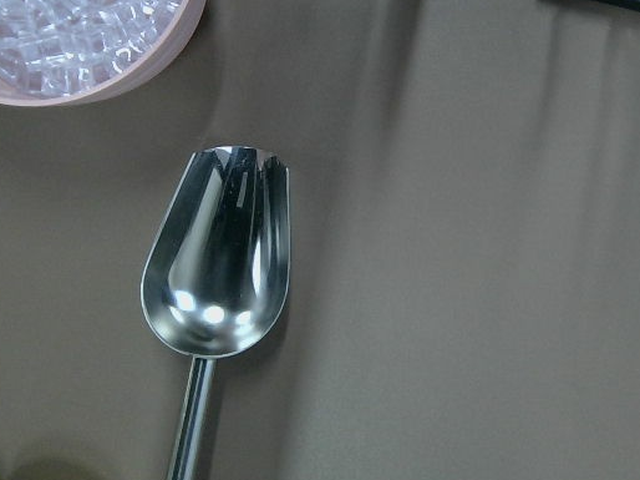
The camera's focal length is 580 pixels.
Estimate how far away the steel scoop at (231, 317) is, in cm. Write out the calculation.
Actual size: about 8.8 cm
Opposite edges: (145, 317), (279, 317)
Apparent size = 279 - 145 = 134 px
Distance from the camera = focal length * actual size / apparent size = 580 * 8.8 / 134 = 38.1 cm
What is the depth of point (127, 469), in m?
0.421
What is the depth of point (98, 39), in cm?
37.2
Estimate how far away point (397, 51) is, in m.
0.432
